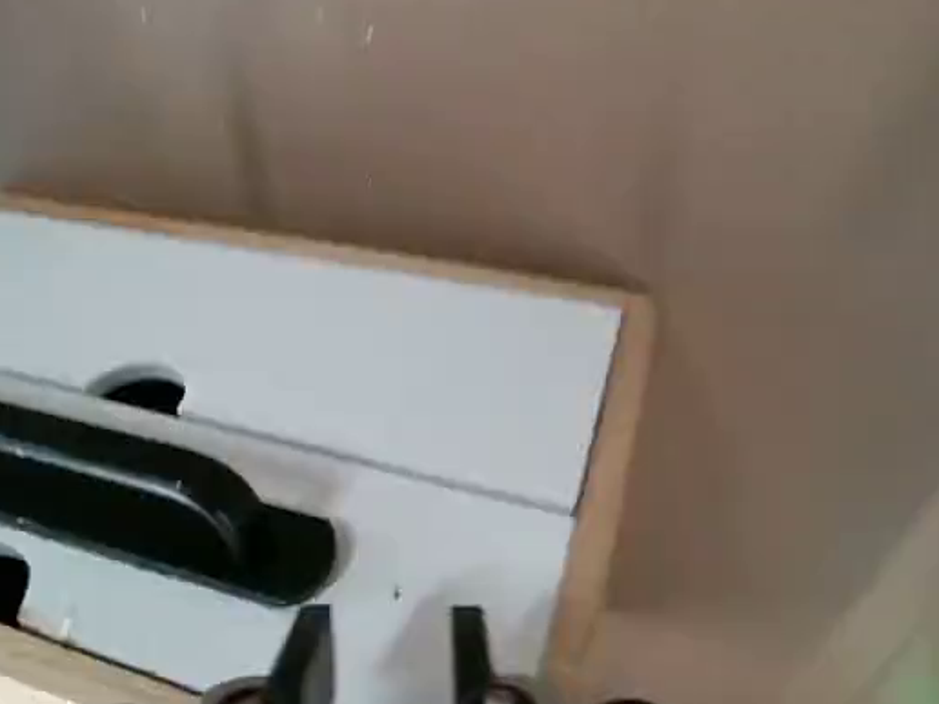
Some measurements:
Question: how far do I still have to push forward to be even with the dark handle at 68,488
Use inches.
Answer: about 2.3 inches

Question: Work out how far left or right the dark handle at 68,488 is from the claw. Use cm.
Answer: 10.2 centimeters left

